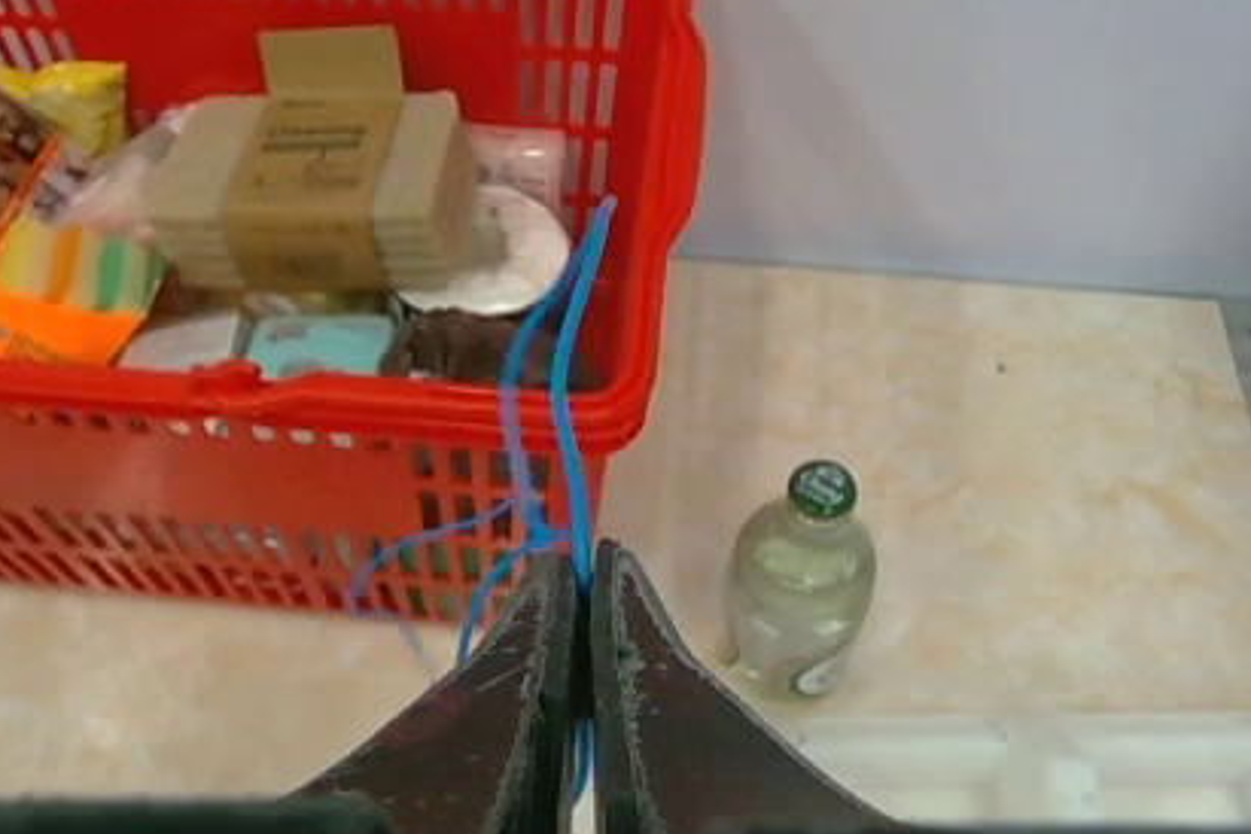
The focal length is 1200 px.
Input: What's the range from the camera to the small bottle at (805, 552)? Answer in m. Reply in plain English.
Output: In this image, the depth of the small bottle at (805, 552) is roughly 0.498 metres.
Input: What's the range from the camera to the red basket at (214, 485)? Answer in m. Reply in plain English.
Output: In this image, the depth of the red basket at (214, 485) is roughly 0.497 metres.
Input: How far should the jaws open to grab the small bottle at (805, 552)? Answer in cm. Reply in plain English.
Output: From the image, the width of the small bottle at (805, 552) is estimated at 6.3 centimetres.
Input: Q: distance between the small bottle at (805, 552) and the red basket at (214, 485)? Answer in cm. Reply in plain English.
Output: The vector from the small bottle at (805, 552) to the red basket at (214, 485) has a length of 24.8 centimetres.
